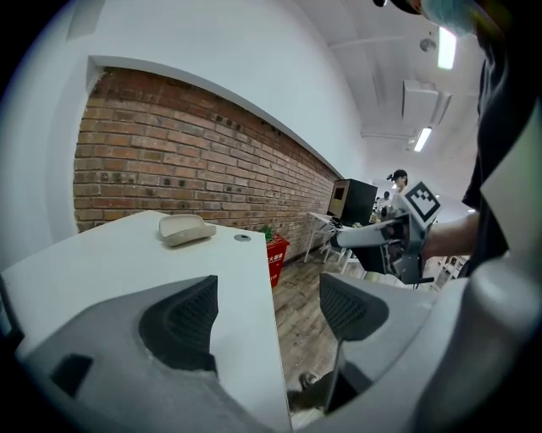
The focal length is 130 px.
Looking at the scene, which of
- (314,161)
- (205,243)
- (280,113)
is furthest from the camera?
(314,161)

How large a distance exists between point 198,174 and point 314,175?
1359 millimetres

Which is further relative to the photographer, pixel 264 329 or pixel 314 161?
pixel 314 161

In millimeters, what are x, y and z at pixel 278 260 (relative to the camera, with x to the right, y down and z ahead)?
(60, 395, 1096)

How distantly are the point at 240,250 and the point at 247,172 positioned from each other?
2.129 feet

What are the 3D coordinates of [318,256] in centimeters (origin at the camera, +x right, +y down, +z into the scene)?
(80.9, 71.5, 209.2)

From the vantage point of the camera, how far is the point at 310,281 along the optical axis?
1.43 m

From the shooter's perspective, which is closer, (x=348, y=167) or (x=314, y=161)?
(x=314, y=161)

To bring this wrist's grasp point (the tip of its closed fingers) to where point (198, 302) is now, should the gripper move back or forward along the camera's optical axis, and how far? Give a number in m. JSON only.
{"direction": "back", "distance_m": 0.051}

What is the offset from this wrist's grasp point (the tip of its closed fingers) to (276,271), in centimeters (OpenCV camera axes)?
(4.0, 47.6, 103.0)

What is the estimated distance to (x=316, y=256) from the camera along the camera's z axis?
6.823 ft

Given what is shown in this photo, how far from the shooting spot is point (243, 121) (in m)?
0.74

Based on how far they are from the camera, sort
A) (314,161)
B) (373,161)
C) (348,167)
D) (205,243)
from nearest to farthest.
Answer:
(205,243) < (314,161) < (348,167) < (373,161)

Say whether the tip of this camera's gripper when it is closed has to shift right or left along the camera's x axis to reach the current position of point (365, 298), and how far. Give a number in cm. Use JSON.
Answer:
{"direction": "right", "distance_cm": 3.6}

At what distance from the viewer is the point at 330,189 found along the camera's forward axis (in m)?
2.08

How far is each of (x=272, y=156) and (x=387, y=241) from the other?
1015 millimetres

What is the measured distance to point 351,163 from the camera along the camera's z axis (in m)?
2.22

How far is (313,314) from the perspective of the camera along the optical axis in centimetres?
96.3

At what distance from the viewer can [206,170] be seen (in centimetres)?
67.7

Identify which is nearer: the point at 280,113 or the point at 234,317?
the point at 234,317

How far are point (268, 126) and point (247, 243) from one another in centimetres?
91.4

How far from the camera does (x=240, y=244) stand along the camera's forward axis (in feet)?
1.40

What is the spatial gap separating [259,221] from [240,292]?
874mm

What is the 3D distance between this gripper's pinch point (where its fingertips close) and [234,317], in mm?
144

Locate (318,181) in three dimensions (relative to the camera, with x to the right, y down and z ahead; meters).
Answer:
(0.659, -0.478, 1.684)

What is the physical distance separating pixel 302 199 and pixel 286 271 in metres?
0.93

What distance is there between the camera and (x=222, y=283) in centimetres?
23.8
